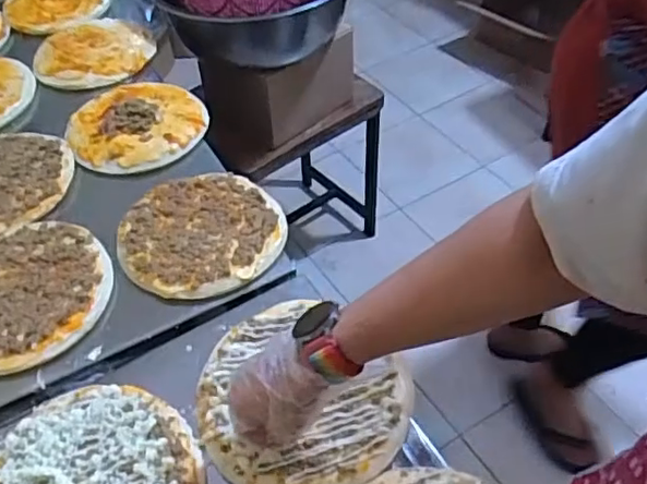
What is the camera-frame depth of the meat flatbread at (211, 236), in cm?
78.6
